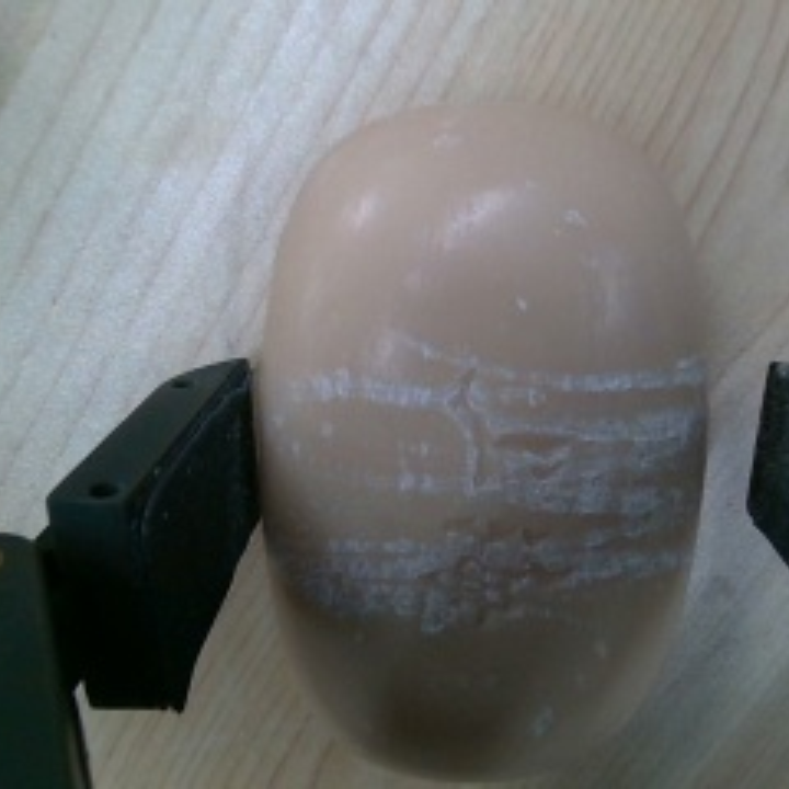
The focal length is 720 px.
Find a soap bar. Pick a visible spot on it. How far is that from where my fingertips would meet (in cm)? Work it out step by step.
Where the fingertips would meet: at (497, 407), depth ≈ 11.2 cm
Soap bar: at (484, 432), depth ≈ 7.2 cm
Ahead = object depth - fingertip depth = 7.2 - 11.2 = -4.0 cm
Right of the fingertips ≈ -0.5 cm
Down from the fingertips ≈ 0.2 cm
Straight-line distance = √(ahead² + right² + down²) = √((-4.0)² + (-0.5)² + 0.2²) = 4.0 cm
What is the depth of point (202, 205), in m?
0.10
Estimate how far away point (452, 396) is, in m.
0.07
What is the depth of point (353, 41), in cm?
9.8
